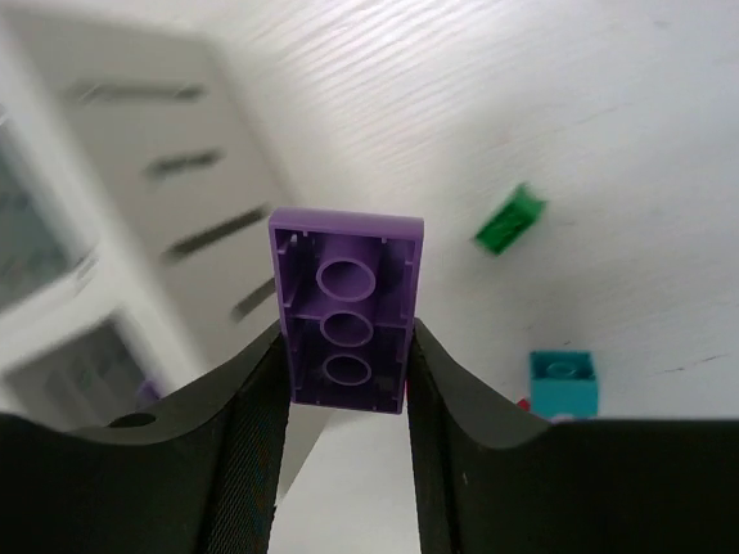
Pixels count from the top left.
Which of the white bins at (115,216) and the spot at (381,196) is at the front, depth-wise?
The white bins at (115,216)
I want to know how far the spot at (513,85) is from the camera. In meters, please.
About 0.231 meters
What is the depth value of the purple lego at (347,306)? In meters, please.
About 0.120 meters
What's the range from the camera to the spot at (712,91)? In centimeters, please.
About 21.1 centimeters
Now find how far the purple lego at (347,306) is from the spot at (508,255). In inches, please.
About 6.2 inches
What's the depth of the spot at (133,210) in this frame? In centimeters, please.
About 17.1 centimeters
